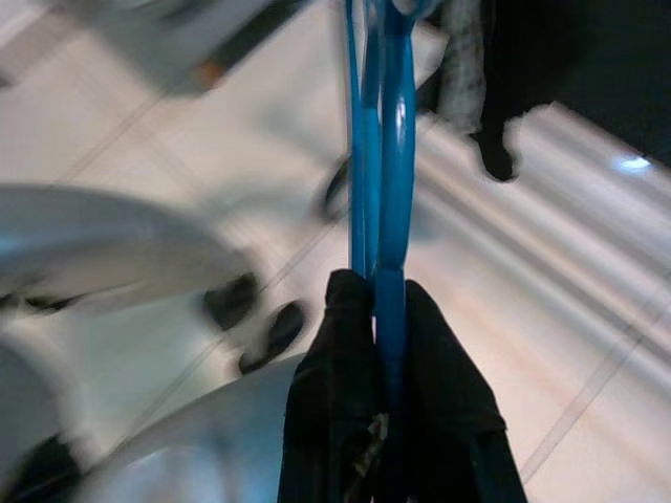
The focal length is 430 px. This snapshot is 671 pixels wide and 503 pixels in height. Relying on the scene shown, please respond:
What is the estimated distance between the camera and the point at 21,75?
41.39 inches

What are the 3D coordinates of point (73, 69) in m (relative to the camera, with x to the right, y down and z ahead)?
(-0.666, -0.452, 1.070)

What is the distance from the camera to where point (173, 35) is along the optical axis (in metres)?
0.822

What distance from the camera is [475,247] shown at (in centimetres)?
78.1

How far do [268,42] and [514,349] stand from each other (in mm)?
842

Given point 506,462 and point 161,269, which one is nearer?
point 506,462

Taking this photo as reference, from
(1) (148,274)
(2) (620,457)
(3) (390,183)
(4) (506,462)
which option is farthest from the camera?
(2) (620,457)

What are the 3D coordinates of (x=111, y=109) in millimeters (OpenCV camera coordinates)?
(-539, -332, 1011)

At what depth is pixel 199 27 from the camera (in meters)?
0.827

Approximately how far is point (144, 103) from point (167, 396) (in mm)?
670

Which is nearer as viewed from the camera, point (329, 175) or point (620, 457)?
point (620, 457)

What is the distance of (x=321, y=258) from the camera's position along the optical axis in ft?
2.704

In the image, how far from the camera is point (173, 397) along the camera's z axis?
2.583ft

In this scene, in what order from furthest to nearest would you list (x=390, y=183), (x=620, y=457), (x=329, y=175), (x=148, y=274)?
(x=329, y=175) > (x=620, y=457) > (x=148, y=274) > (x=390, y=183)

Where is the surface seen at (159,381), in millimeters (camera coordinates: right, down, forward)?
(-334, 253, 799)

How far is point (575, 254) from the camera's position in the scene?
2.467 feet

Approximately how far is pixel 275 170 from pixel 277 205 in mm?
81

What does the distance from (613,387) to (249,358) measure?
619 mm

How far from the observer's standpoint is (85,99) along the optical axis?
3.392 ft

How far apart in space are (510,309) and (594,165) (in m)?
0.316

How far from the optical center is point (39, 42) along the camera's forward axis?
3.348ft

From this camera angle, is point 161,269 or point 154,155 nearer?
point 161,269

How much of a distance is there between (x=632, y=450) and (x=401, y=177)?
800mm
